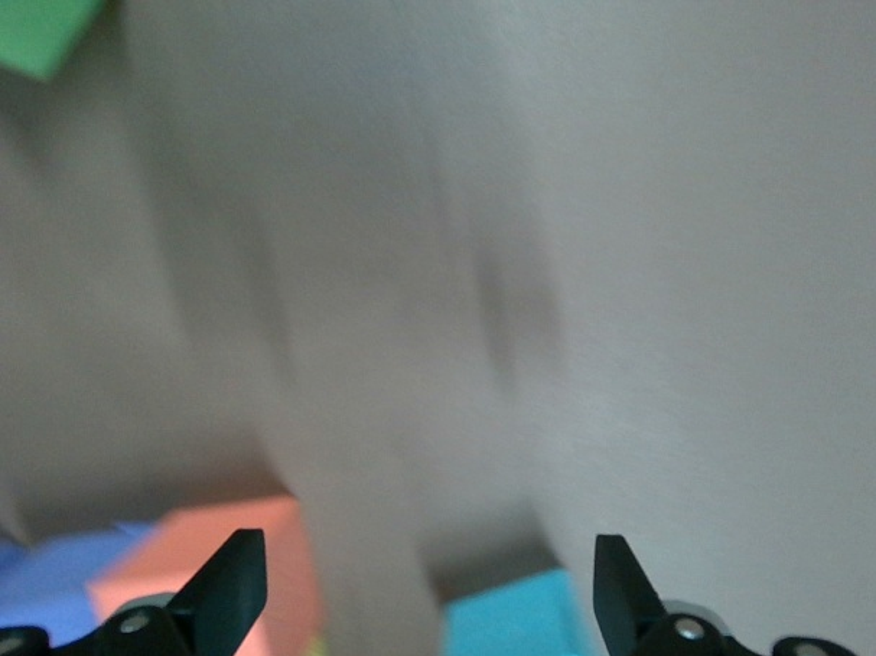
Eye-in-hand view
Operator: how far in front of the tool tip is the green block near (39, 29), along the approach
Tell me briefly.
Robot: About 2.5 inches along the axis.
Operator: In the tool frame, what is the left/right and up/down move toward the green block near (39, 29)? Tell me briefly.
Robot: Just 6.0 inches to the left and 7.1 inches up.
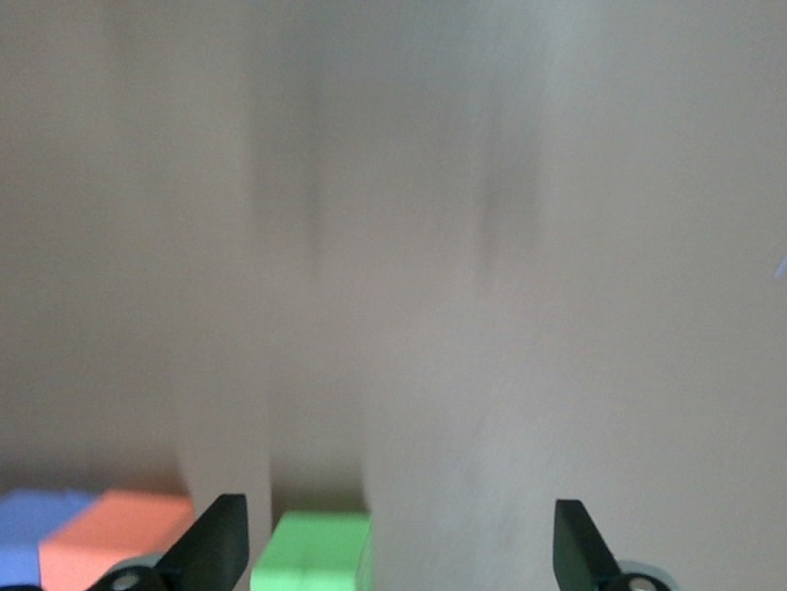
Operator: how far in front of the tool tip is the green block near (312, 578), along the approach
Tell me briefly.
Robot: About 4.1 inches along the axis.
Operator: In the tool frame, what is the left/right and up/down move toward the green block near (312, 578)? Tell me briefly.
Robot: Just 2.1 inches to the left and 3.1 inches down.
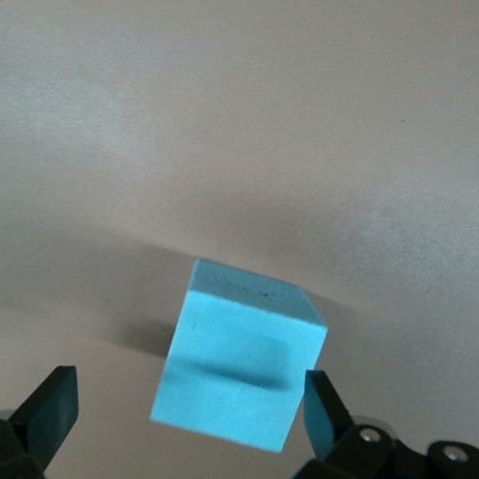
Operator: In the tool frame, what is the left/right and up/down move toward the blue block? Tell me briefly.
Robot: Just 0.9 inches to the right and 1.0 inches up.
